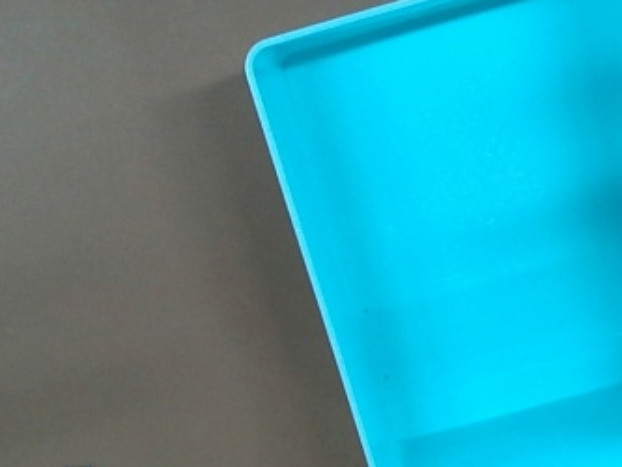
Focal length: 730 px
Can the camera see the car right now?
no
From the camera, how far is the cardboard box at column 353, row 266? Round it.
no cardboard box in view
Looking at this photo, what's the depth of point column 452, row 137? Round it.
47cm
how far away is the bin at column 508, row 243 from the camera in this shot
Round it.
48cm
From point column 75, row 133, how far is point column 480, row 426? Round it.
34cm
